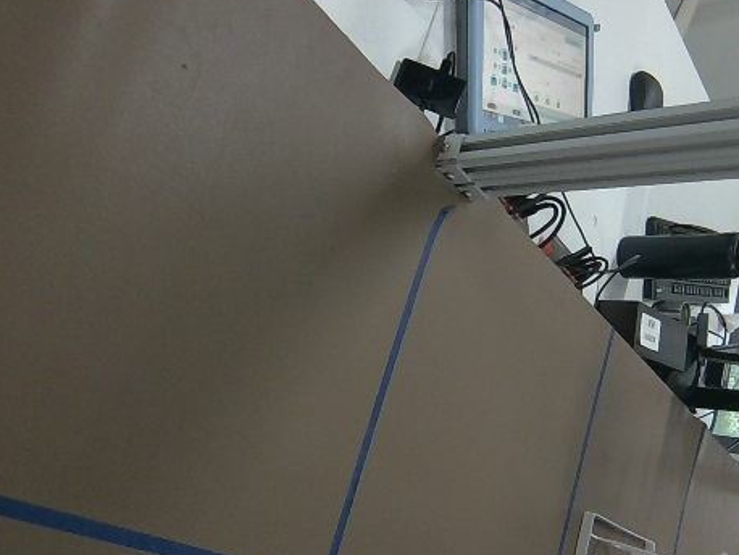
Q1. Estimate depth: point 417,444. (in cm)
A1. Roughly 67.0 cm from the viewpoint.

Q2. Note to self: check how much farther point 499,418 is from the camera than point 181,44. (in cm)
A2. Roughly 28.4 cm.

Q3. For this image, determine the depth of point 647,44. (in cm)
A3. Estimated at 129.8 cm.

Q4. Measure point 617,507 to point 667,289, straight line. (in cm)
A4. Somewhere around 50.4 cm.

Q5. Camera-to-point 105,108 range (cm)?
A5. Its depth is about 45.1 cm.

